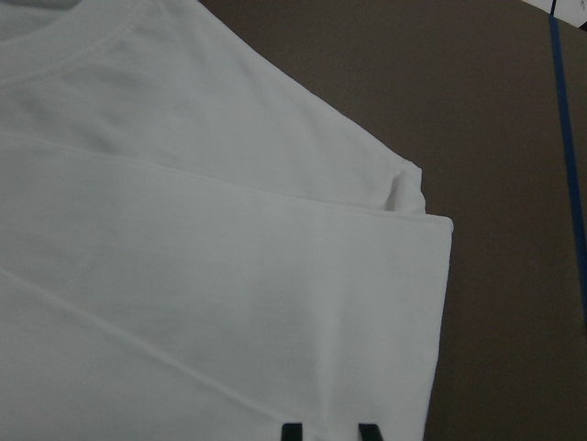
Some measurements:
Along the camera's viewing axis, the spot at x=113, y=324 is 17.2 centimetres out.
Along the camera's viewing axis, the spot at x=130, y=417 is 16.4 centimetres out.
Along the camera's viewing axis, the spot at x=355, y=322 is 21.0 centimetres out.
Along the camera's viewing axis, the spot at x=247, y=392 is 18.2 centimetres out.
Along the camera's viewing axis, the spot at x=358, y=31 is 28.3 centimetres out.
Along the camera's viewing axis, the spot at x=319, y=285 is 20.9 centimetres out.
